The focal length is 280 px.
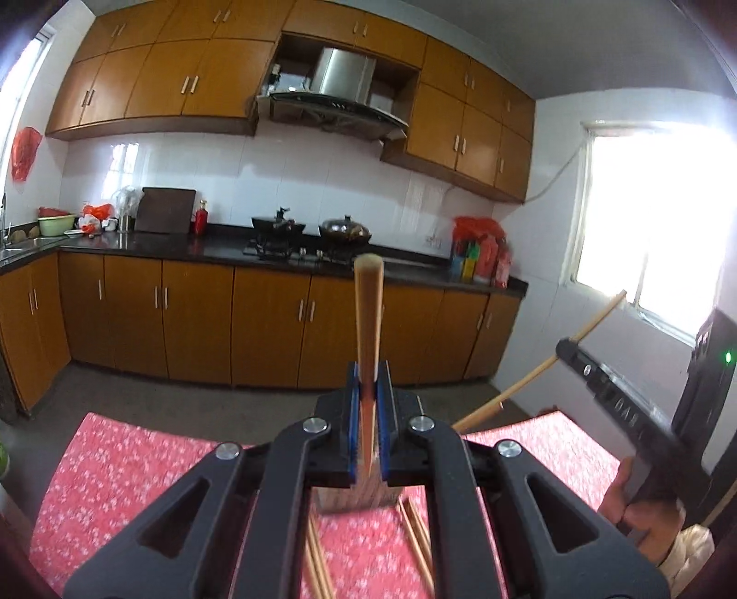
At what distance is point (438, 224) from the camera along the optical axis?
212.5cm

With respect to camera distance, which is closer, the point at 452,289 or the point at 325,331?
the point at 325,331

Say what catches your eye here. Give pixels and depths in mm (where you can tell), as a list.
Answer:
- holder (349, 499): 324 mm
- window (654, 240)
- wooden chopstick (367, 314)

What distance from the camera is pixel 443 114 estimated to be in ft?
4.87

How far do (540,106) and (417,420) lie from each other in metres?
2.69

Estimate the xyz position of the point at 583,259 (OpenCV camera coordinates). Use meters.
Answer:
(1.495, -0.290, 1.530)

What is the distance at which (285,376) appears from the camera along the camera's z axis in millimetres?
1486

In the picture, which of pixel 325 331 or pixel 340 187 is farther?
pixel 340 187

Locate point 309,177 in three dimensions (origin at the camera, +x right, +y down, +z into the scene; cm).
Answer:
(-37.9, -81.0, 171.2)

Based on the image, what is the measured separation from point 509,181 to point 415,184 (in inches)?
28.89

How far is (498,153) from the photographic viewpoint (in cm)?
170.1

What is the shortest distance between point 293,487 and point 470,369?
2.10 meters

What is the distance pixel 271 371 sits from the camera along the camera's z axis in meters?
1.45

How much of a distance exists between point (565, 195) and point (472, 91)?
98.3 cm

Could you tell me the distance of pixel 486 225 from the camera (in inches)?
80.76

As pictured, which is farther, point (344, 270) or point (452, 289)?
point (452, 289)

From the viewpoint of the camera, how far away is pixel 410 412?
87mm

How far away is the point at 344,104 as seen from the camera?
4.013 feet
